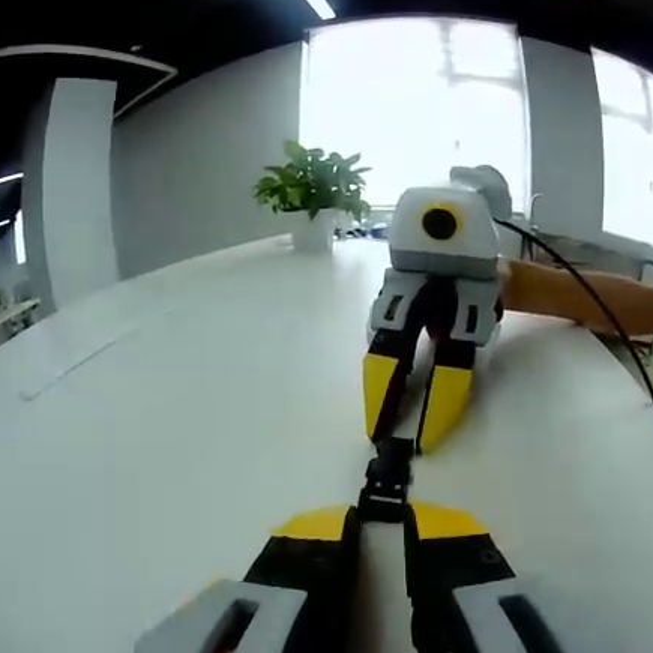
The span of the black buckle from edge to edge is 1.9 cm.
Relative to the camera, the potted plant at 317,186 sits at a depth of 85.6 cm.
